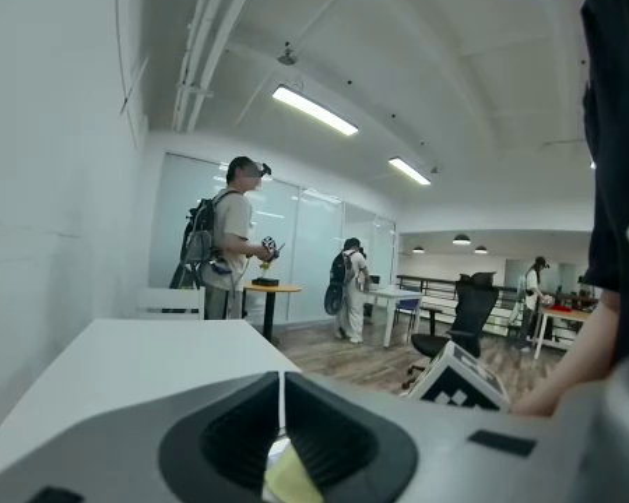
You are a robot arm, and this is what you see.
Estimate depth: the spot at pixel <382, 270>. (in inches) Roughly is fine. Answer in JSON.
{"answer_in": 191}
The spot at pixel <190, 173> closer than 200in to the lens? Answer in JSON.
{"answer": true}
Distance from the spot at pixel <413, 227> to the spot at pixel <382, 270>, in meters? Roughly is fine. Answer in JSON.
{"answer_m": 1.33}
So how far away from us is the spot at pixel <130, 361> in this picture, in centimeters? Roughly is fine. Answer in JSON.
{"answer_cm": 34}
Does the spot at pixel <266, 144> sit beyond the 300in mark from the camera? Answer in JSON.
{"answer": false}
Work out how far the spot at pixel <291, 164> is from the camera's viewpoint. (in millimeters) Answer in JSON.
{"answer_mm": 3265}
